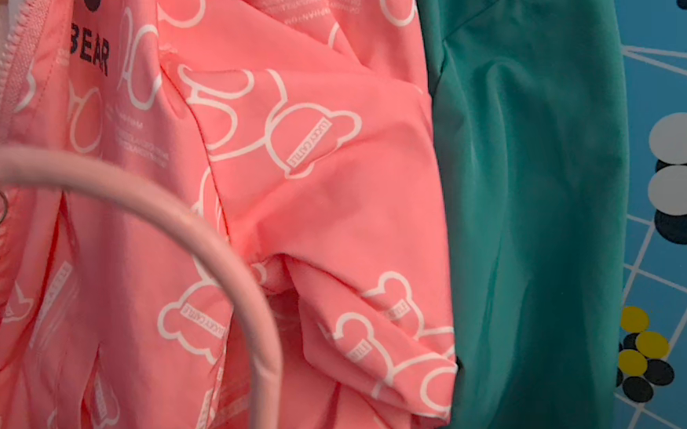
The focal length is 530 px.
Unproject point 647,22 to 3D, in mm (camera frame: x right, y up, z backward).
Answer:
(290, 177, -590)

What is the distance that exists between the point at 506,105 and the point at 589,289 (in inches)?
3.30

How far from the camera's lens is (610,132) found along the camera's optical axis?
0.245m

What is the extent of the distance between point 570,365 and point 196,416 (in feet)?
0.553

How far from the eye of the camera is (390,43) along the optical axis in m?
0.211

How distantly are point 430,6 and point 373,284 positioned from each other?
11.9cm

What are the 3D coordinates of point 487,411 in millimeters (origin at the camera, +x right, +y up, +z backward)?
(65, -88, -266)

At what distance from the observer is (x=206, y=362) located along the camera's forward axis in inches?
7.38

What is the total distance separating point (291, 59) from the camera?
191 millimetres

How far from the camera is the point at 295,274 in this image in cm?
19.3

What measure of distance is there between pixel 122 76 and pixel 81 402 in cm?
13.4

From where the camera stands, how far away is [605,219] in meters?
0.249

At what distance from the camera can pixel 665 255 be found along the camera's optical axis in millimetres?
613

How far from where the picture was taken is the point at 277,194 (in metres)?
0.187

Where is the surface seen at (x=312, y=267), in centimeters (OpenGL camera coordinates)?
(-1.3, -1.8, -19.1)

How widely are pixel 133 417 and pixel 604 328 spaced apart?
202mm

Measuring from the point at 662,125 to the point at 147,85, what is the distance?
1.890ft

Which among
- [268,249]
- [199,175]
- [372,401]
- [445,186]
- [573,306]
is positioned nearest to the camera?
[199,175]

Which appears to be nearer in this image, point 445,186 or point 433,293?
point 433,293

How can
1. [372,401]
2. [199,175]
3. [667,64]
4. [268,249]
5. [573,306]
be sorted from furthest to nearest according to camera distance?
[667,64] > [573,306] > [372,401] > [268,249] > [199,175]

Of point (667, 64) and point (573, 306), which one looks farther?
point (667, 64)

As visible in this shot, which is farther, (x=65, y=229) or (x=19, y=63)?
(x=65, y=229)

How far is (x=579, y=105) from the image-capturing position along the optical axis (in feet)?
0.814
